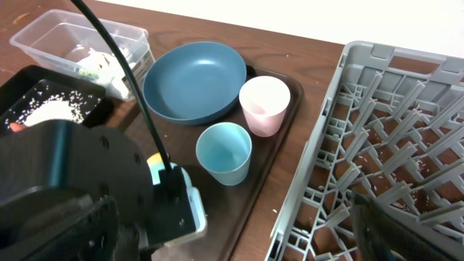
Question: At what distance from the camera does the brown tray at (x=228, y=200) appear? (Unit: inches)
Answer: 14.2 inches

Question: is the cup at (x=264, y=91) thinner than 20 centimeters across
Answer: yes

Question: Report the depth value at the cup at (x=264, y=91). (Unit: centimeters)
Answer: 38.0 centimeters

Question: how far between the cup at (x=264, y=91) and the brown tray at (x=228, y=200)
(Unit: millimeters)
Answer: 181 millimeters

